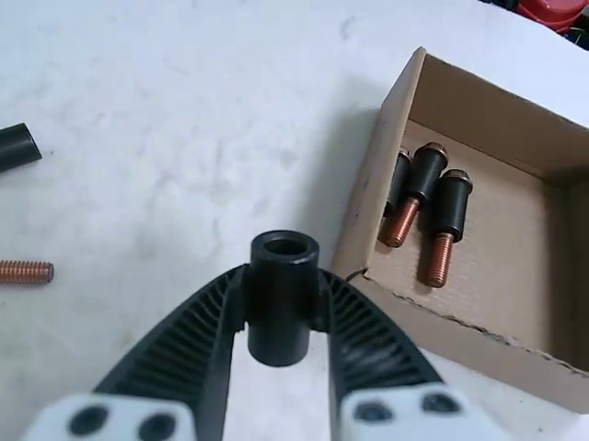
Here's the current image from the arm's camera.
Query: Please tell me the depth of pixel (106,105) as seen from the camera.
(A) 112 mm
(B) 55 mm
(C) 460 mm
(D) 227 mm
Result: D
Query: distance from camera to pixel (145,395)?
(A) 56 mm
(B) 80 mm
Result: B
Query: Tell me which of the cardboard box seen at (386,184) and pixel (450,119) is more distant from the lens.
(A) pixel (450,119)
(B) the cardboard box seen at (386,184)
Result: A
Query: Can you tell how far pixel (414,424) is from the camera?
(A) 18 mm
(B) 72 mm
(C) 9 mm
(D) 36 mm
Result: B
